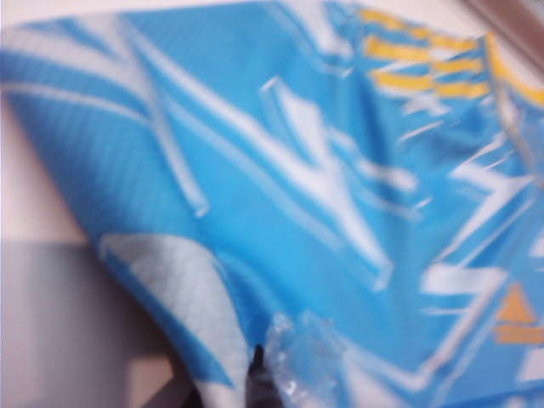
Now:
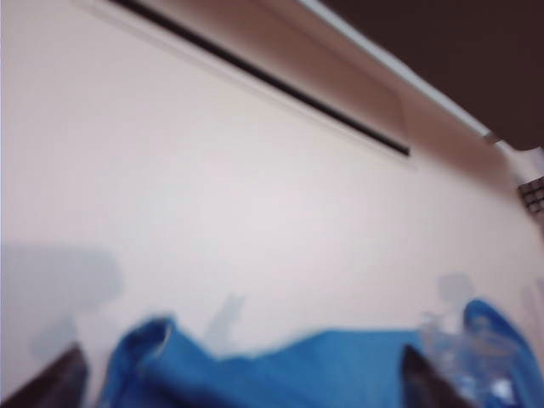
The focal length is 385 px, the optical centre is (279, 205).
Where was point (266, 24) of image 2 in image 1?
out of view
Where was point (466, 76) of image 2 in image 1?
out of view
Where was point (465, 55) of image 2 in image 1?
out of view
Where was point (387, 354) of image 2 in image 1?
out of view
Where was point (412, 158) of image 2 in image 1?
out of view
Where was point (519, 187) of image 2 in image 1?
out of view
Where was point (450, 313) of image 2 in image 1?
out of view
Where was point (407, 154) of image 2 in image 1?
out of view
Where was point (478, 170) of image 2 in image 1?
out of view
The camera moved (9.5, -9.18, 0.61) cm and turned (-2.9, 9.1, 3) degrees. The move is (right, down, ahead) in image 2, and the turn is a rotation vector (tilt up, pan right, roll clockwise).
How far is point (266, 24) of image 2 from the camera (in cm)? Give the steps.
Match in image 1: out of view, so can't triangulate
Depth: about 36.2 cm
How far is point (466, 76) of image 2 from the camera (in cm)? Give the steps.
Match in image 1: out of view, so can't triangulate
Depth: about 53.9 cm
